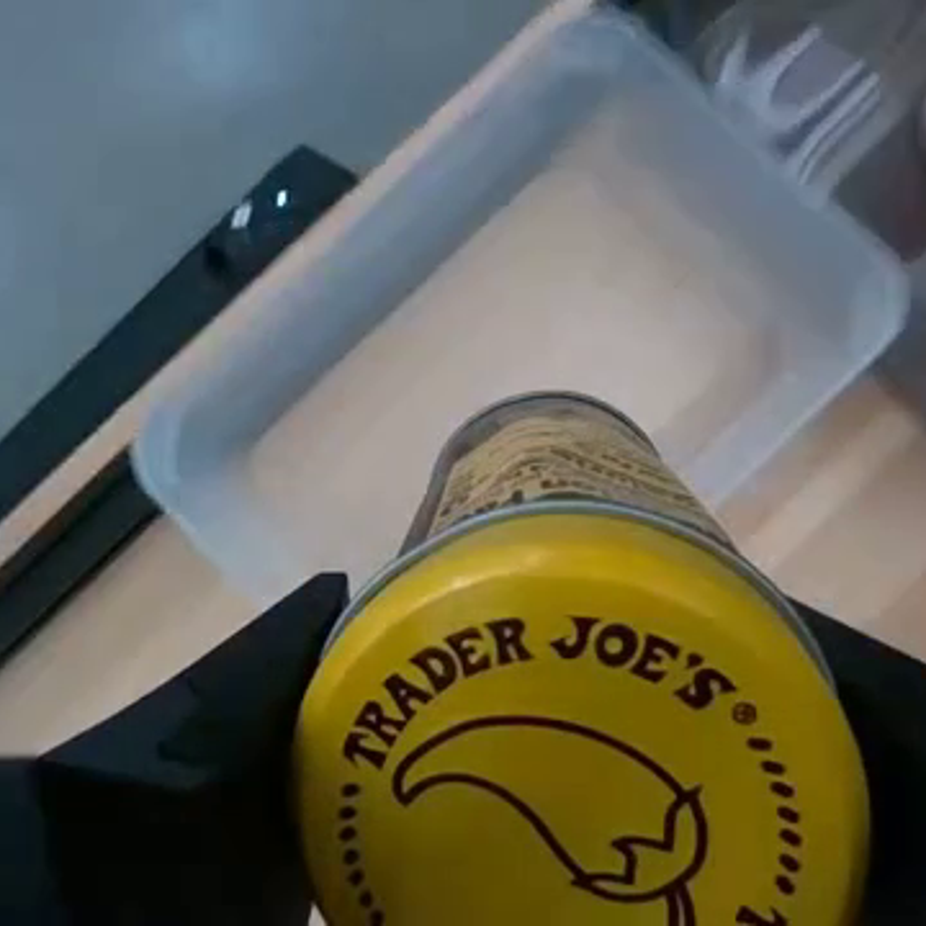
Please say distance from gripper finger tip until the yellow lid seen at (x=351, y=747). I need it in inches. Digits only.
1.8
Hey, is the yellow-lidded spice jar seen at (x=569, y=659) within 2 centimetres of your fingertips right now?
no
